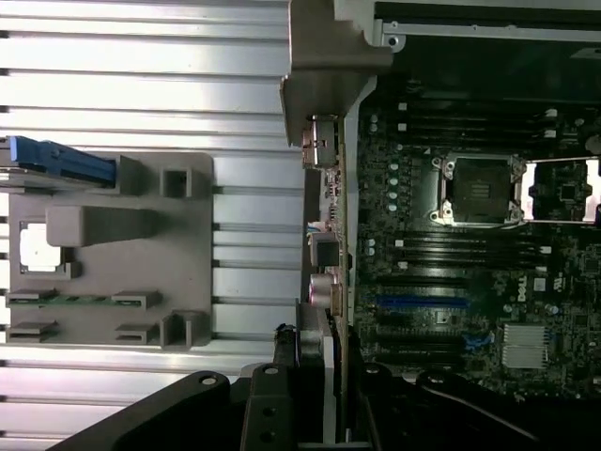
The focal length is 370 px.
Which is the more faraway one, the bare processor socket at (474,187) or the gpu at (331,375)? The bare processor socket
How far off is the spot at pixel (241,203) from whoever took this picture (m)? 0.397 meters
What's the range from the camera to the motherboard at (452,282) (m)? 0.379 meters
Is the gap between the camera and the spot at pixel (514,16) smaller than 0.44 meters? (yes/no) Yes
